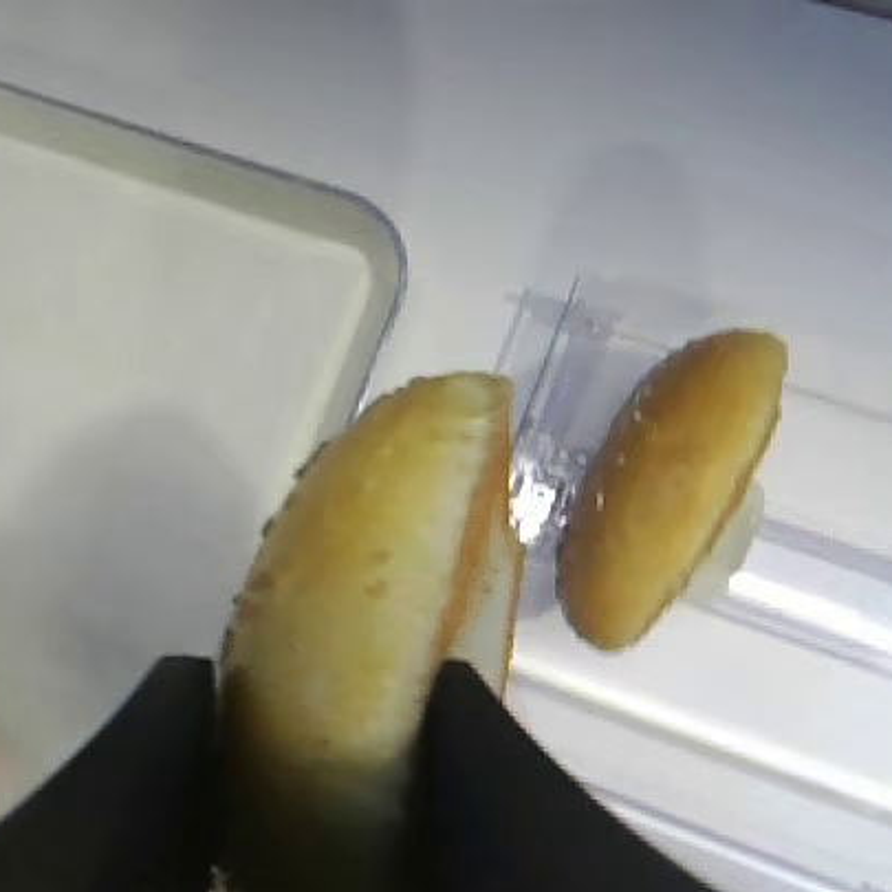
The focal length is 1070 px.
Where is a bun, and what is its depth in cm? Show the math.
Location: (668, 479)
Endpoints: (581, 634), (751, 331)
Span in pixels = √((751 − 581)² + (634 − 331)²) = 347 px
Actual span ≈ 8.7 cm
Depth = focal length × actual span ÷ span in pixels = 1070 × 8.7 ÷ 347 = 26.8 cm
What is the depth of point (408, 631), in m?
0.11
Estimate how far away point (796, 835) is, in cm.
32.6
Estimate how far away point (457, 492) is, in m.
0.12
